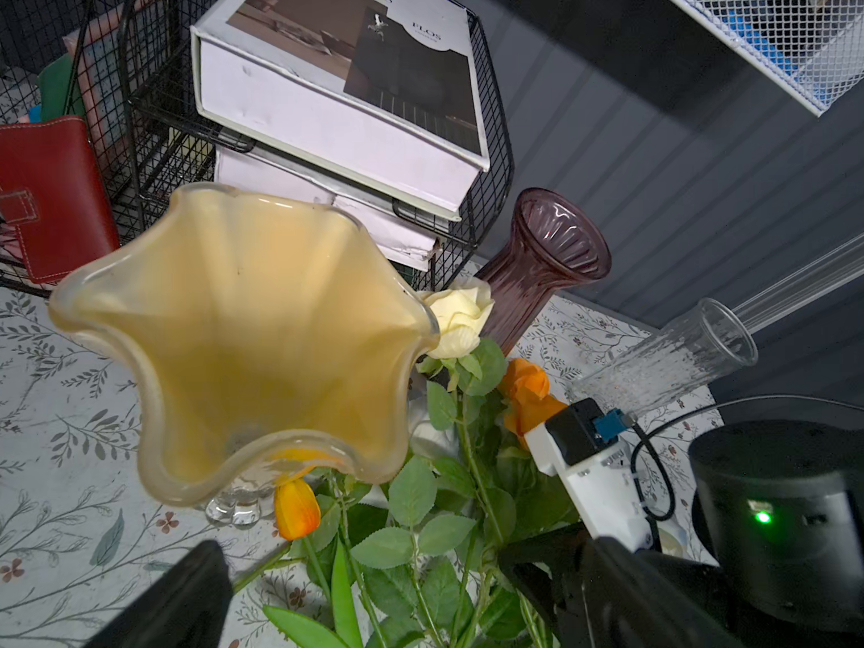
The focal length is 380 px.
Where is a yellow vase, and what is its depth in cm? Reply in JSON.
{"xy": [264, 323], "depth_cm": 23.2}
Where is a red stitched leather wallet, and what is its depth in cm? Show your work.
Pixel: (37, 160)
Endpoints: (0, 211), (98, 172)
Apparent size = sqrt((98 - 0)^2 + (211 - 172)^2) = 105 px
Real size ≈ 7.7 cm
Distance from the camera = focal length * real size / apparent size = 380 * 7.7 / 105 = 27.9 cm
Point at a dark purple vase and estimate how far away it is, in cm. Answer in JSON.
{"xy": [541, 259], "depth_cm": 30.0}
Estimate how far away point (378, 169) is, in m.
0.246
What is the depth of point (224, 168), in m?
0.264
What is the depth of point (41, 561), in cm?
25.6
